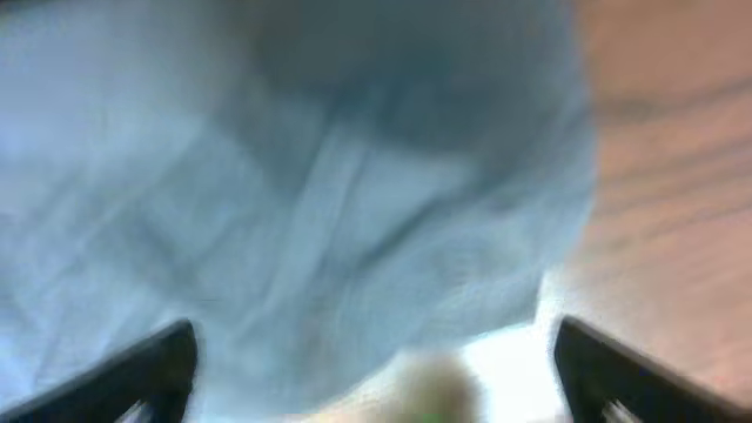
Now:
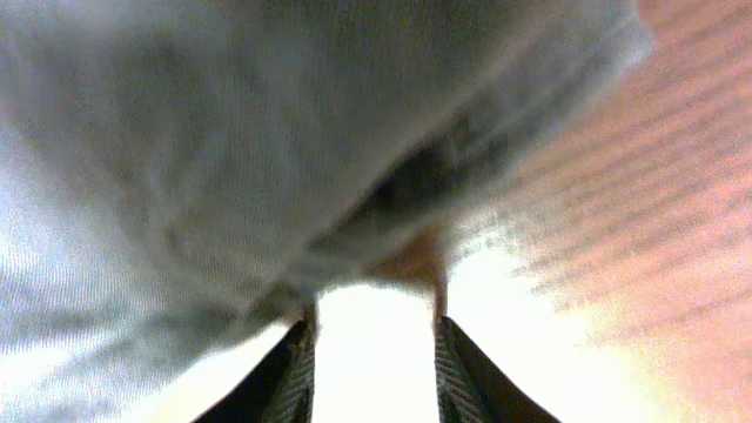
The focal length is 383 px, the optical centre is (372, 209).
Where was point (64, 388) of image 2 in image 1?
[107, 145]
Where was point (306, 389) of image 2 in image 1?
on the gripper
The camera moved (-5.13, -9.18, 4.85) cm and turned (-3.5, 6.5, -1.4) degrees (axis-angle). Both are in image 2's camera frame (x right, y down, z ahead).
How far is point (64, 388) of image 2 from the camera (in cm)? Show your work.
In image 1: (107, 145)
Lens distortion: small
With the camera's turn undone = (107, 145) rotated by (3.5, -6.5, 1.4) degrees = (35, 106)
Parallax in y = 106 - 388 = -282 px
Pixels from centre = 106 - 209 = -103 px
Depth = (focal length * move down - pixels from centre * move ahead) / parallax = (383 * (-9.18) - (-103) * 4.85) / (-282) = (-3515.94 - (-499.55)) / (-282) = -3016.39 / (-282) = 10.7 cm
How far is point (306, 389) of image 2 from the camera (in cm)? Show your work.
In image 1: it moves with the camera, so can't triangulate
Estimated depth ~ 8.4 cm
